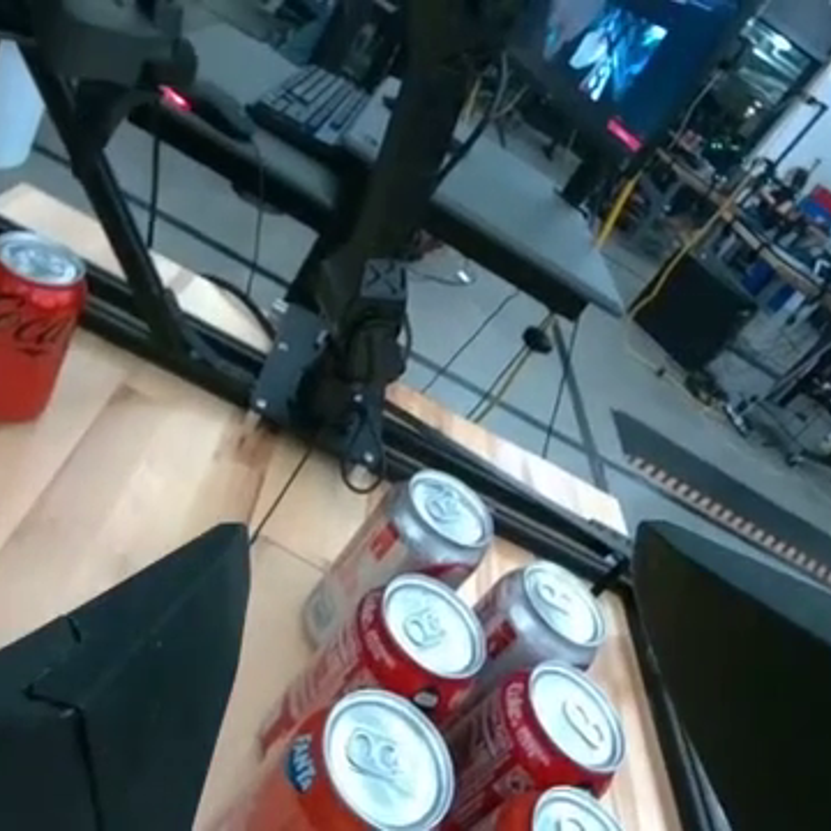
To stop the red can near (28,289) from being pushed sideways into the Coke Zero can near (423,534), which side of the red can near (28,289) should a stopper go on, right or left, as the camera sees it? Right
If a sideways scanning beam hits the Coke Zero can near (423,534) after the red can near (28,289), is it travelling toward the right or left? Right
